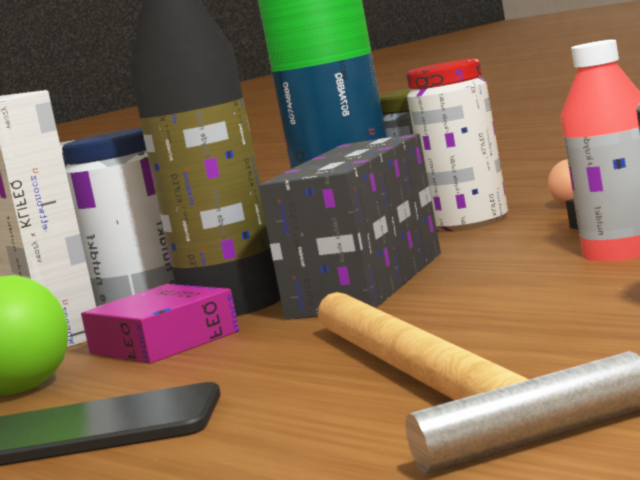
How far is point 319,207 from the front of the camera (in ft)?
3.046

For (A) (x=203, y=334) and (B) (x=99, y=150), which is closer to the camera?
(A) (x=203, y=334)

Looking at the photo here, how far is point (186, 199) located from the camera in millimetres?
986

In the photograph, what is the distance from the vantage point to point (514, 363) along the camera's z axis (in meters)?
0.751

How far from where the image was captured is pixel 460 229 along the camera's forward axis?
1160 mm

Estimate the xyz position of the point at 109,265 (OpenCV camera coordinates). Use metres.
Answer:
(-0.159, 0.019, 1.053)

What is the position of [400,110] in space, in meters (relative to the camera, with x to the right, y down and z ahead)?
(0.070, -0.113, 1.221)

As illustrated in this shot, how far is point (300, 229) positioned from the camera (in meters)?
0.937

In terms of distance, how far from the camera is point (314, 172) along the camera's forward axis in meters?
0.948

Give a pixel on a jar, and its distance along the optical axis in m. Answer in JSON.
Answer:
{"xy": [117, 214], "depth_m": 1.044}

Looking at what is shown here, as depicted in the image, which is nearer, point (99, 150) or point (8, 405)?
point (8, 405)

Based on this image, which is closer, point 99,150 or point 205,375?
point 205,375

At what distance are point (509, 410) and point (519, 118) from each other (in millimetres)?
1310

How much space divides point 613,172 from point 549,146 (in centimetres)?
63.3

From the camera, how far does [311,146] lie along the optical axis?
118.8 centimetres

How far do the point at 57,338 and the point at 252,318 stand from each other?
0.511ft

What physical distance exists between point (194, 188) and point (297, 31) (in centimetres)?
24.2

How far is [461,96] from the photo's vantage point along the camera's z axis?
3.723 ft
